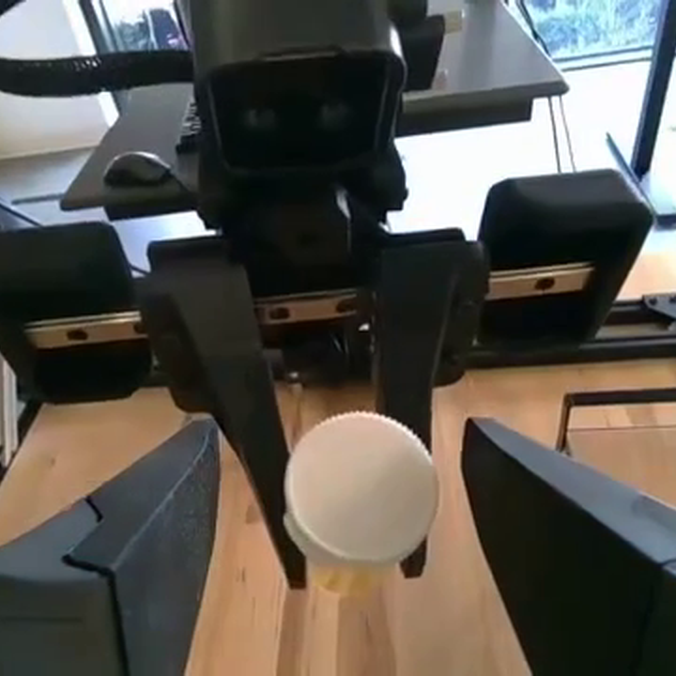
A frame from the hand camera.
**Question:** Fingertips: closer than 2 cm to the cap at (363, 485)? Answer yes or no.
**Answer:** Yes.

